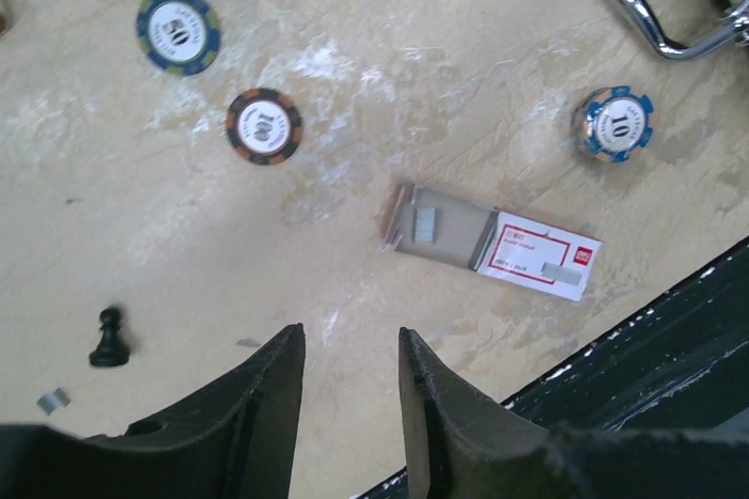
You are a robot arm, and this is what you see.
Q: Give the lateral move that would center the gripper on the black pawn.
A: 144 mm to the left
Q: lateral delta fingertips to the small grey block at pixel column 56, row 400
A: 189 mm to the left
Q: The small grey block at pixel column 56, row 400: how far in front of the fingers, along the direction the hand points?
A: 42 mm
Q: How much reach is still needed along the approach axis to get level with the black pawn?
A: 52 mm
